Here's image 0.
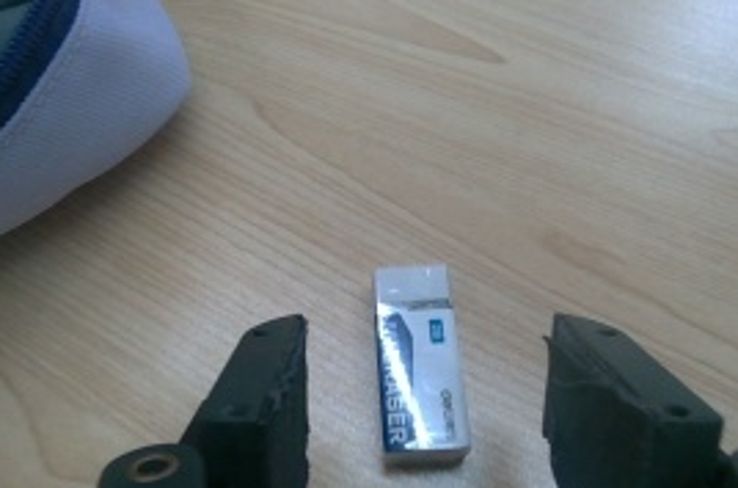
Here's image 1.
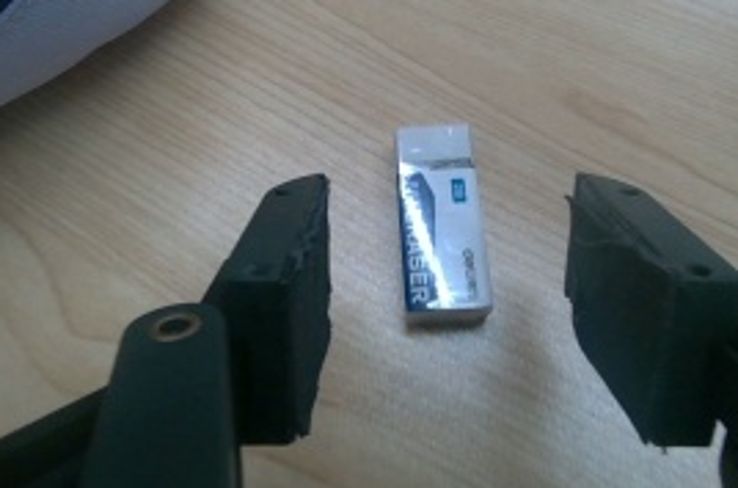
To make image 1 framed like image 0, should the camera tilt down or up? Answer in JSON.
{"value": "up"}
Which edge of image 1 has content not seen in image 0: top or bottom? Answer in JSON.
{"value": "bottom"}
